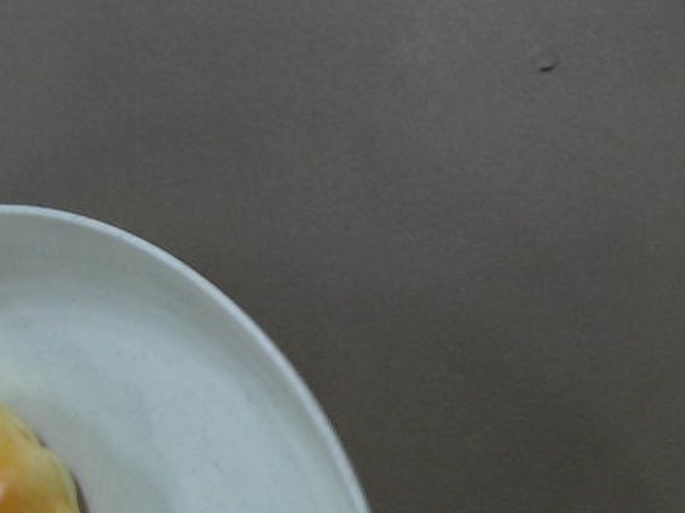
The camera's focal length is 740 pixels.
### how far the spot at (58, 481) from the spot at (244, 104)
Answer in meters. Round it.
I get 0.11m.

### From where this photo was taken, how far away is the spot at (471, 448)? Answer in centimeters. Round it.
Its depth is about 18cm.

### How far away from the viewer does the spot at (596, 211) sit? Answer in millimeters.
It's about 177mm away.

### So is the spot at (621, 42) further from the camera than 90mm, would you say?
Yes

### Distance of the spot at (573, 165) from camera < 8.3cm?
No

